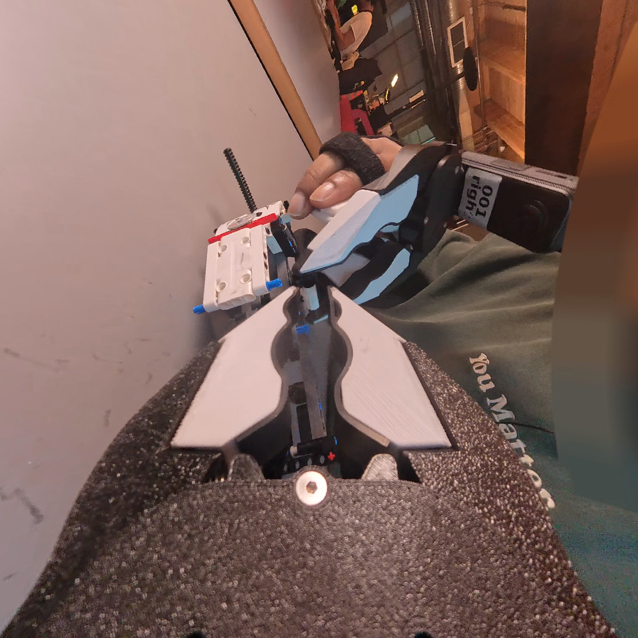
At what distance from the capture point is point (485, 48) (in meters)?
4.680

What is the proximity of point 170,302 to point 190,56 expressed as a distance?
0.934ft

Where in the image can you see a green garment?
[466,310]

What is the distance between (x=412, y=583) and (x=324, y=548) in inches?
0.55

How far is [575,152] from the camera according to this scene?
3.230 m

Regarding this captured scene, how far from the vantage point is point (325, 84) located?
2.778 ft

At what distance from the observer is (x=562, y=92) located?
3.017 m

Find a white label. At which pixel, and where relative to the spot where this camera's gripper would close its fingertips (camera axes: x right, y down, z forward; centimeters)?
[479,196], offset (12.1, -7.8, 5.0)

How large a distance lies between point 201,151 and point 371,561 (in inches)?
12.28

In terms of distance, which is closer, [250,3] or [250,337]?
[250,337]

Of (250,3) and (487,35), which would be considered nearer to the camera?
(250,3)

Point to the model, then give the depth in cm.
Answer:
(238, 262), 16.6 cm

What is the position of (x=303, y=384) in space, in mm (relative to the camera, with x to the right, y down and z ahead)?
(-11, 46, 189)

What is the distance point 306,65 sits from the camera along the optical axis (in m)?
0.660

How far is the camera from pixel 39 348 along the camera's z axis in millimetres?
115

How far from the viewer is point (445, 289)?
0.326 meters

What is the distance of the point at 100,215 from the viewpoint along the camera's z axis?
0.154 meters

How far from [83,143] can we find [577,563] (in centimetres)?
43.3

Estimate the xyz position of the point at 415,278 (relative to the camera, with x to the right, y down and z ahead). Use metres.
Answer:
(0.142, -0.060, 0.396)

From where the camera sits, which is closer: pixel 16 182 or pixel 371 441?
pixel 371 441
